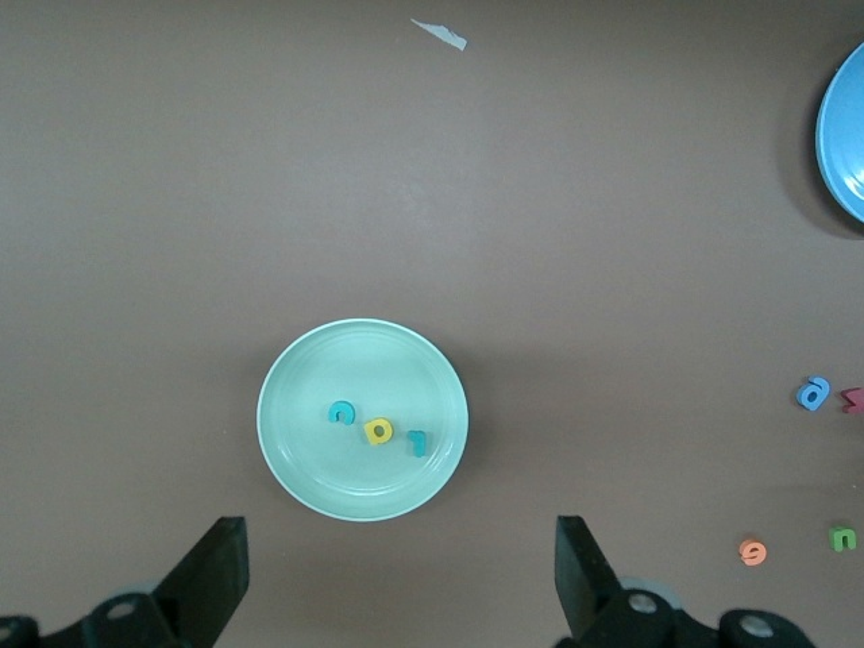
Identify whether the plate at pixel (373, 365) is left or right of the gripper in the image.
left

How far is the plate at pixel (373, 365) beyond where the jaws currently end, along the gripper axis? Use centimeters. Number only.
34.3

